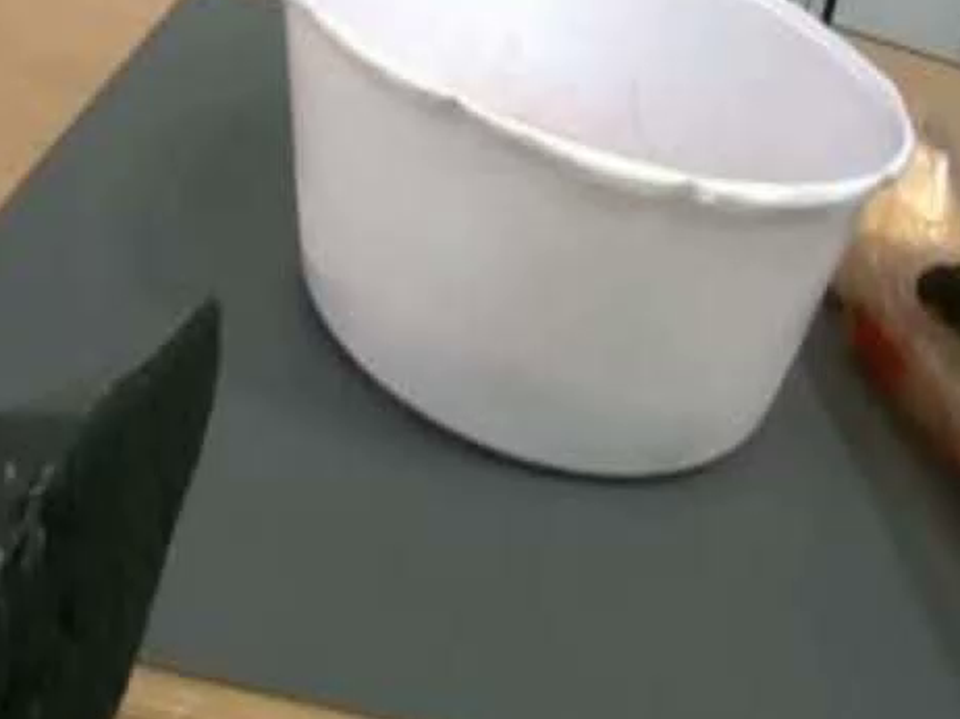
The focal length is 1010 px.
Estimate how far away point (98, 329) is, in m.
0.323
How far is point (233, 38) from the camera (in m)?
0.517
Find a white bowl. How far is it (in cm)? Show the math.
Position in the image: (587, 275)
Endpoints: (288, 34), (809, 319)
Size in pixels = √((809 − 288)² + (319 − 34)²) = 594 px
Real size ≈ 17.8 cm
Depth = focal length × real size / size in pixels = 1010 × 17.8 / 594 = 30.3 cm
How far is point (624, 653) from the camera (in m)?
0.281
